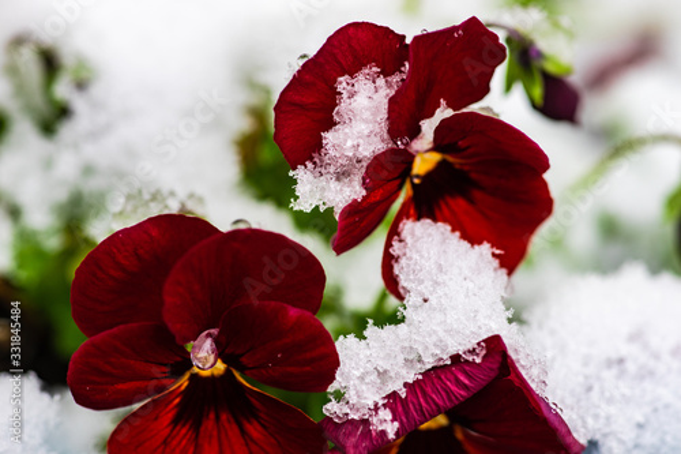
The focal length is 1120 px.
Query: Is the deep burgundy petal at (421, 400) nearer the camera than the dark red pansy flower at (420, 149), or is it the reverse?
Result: The deep burgundy petal
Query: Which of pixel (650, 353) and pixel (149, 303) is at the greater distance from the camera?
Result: Pixel (650, 353)
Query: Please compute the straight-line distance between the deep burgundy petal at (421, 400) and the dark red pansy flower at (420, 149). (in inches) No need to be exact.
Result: Approximately 2 in
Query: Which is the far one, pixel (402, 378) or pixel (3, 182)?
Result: Pixel (3, 182)
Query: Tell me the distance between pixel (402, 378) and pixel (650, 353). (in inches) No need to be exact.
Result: Approximately 3 in
